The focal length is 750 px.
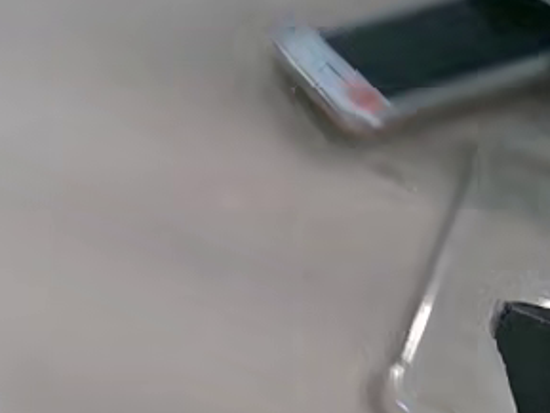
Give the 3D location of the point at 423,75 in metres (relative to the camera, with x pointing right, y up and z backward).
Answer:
(0.048, 0.043, -0.266)

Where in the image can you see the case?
(486,354)

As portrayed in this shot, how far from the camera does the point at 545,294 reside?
21.7 cm

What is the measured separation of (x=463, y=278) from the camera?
8.54 inches

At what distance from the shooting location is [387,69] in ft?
0.876

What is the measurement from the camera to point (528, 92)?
27.4 cm

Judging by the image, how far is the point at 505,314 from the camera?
0.104 metres

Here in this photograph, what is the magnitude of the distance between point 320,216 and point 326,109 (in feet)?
0.150

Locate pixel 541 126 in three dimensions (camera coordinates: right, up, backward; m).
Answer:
(0.086, 0.025, -0.263)

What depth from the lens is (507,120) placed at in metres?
0.263

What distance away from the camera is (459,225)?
0.755 feet

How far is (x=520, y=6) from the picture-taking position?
0.975ft

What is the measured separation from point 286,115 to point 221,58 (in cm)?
3.6

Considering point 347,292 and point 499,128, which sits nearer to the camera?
point 347,292

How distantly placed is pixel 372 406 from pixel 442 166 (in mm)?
90

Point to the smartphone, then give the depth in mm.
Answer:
[440,40], 280 mm

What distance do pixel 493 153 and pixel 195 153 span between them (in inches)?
3.73
